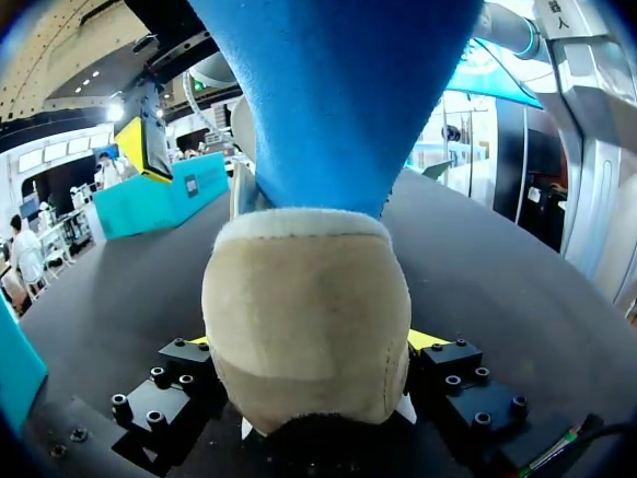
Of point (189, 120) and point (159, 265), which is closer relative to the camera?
point (159, 265)

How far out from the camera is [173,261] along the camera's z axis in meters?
0.297

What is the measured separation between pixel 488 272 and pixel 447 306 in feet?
0.266

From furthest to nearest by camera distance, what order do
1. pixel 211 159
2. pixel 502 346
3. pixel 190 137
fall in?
pixel 190 137 → pixel 211 159 → pixel 502 346

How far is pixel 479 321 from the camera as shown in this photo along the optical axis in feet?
0.476

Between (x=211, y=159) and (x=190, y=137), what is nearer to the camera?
(x=211, y=159)

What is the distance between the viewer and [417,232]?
30.1 centimetres

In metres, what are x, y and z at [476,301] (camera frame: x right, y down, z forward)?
(0.140, 0.055, 0.166)

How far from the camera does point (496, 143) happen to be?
1303mm

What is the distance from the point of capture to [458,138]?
2.939m

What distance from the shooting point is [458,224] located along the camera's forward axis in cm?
31.1

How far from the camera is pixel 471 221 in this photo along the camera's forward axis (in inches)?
12.43

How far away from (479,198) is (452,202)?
1644mm

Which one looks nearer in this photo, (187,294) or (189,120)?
(187,294)

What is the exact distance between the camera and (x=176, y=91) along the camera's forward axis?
4.340 meters

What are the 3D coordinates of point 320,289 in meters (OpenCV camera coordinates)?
(0.000, 0.010, 0.047)

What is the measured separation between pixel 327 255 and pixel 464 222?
35.5 cm

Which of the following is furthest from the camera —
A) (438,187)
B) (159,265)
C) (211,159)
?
(211,159)

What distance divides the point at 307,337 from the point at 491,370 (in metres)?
0.147

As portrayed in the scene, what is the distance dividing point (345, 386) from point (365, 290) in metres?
0.023

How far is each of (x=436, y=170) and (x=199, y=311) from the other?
45.99 inches

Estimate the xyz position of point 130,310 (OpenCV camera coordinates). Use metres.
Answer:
(-0.220, 0.082, 0.195)

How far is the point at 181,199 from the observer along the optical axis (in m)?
0.466
